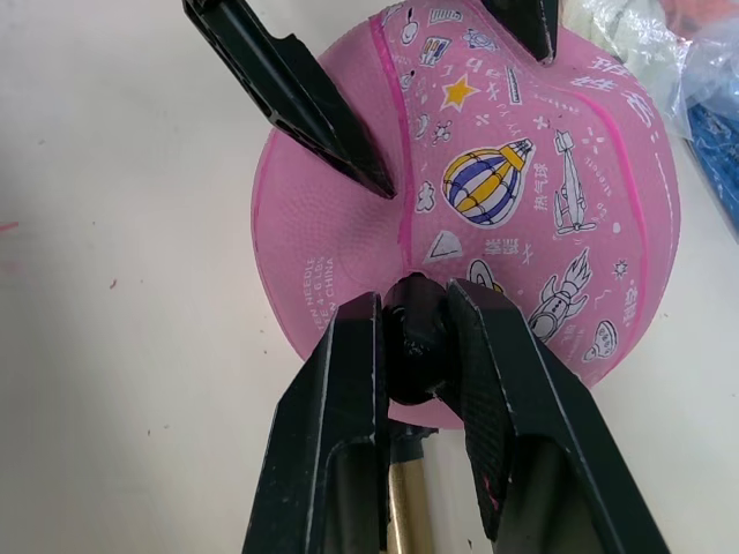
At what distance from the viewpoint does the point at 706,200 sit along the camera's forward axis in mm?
403

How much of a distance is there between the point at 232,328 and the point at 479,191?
16.9cm

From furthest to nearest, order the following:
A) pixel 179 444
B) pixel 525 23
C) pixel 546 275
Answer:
1. pixel 179 444
2. pixel 525 23
3. pixel 546 275

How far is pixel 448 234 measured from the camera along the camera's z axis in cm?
11.5

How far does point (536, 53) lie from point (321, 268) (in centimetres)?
9.8

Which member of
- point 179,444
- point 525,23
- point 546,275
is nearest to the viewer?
point 546,275

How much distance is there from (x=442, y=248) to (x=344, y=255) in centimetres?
3.5

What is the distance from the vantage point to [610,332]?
123 mm

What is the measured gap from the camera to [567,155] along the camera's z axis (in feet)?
0.388

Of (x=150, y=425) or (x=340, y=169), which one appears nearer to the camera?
(x=340, y=169)

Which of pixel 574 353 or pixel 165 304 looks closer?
pixel 574 353

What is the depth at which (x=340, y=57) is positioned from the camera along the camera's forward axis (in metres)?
0.147

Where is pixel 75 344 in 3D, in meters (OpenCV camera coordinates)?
(-0.143, 0.035, 0.217)

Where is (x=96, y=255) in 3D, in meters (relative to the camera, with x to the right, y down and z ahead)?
(-0.145, -0.010, 0.237)

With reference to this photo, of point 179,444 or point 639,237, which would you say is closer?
point 639,237

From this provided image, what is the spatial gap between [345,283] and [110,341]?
15.2 cm

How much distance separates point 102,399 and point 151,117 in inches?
6.81

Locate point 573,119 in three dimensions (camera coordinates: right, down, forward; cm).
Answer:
(5.7, -4.3, 12.3)

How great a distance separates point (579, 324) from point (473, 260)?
0.115 ft

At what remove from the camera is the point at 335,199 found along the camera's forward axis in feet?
0.464

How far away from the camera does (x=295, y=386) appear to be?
70mm

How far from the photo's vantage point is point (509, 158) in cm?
11.6

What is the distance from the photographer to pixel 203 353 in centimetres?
23.1
